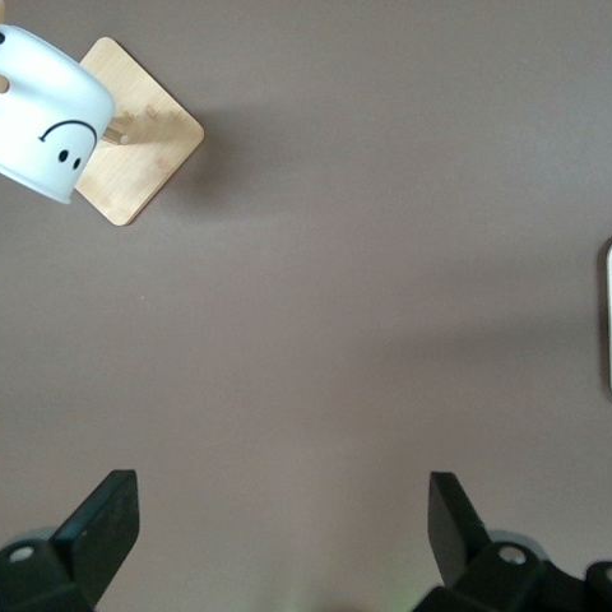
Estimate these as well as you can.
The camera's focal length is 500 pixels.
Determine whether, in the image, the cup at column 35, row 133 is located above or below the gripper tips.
Above

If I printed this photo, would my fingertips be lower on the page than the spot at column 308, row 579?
Nope

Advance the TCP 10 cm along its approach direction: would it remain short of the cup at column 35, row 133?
Yep

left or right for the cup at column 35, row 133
Left

